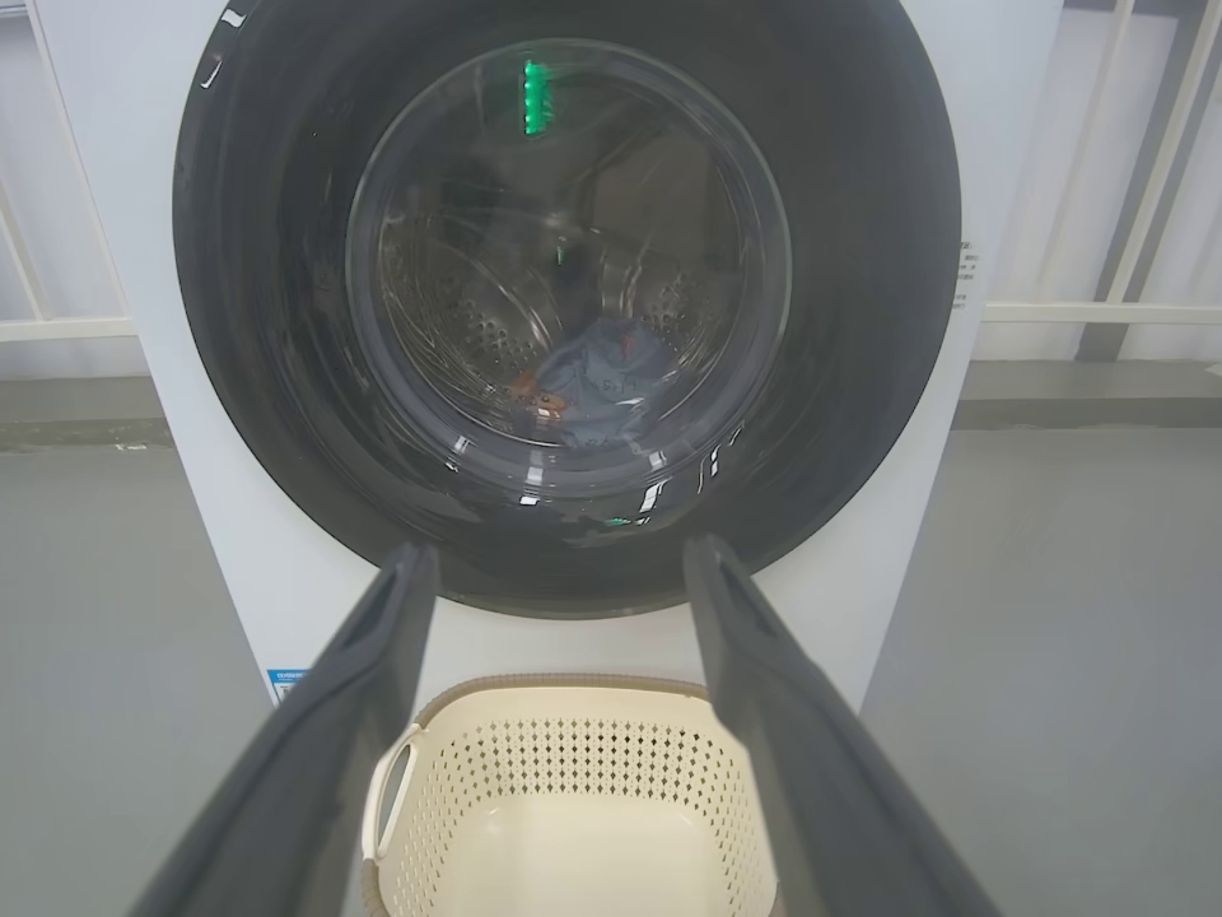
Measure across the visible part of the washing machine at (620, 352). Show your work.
True size: about 57.5 cm
Endpoints: (145, 352), (968, 352)
Apparent size = 968 - 145 = 823 px
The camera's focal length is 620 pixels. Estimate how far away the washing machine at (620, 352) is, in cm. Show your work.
Depth = focal length * true size / apparent size = 620 * 57.5 / 823 = 43.3 cm
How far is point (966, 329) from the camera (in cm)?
43.0
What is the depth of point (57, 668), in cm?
70.5
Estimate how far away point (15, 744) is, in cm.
62.4
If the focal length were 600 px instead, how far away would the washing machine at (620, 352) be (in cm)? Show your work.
Depth = focal length * true size / apparent size = 600 * 57.5 / 823 = 41.9 cm
